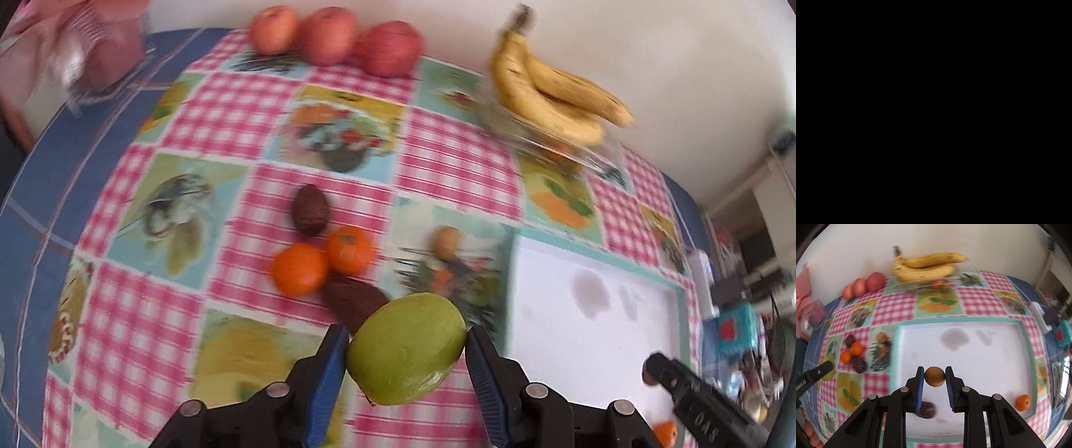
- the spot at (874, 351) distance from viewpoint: 22.3 centimeters.
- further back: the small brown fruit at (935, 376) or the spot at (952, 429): The spot at (952, 429).
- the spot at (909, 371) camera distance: 19.5 centimeters.
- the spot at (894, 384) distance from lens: 16.8 centimeters.
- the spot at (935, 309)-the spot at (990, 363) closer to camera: The spot at (990, 363).
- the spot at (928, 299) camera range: 26.6 centimeters.
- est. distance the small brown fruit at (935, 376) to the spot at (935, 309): 18.2 centimeters.
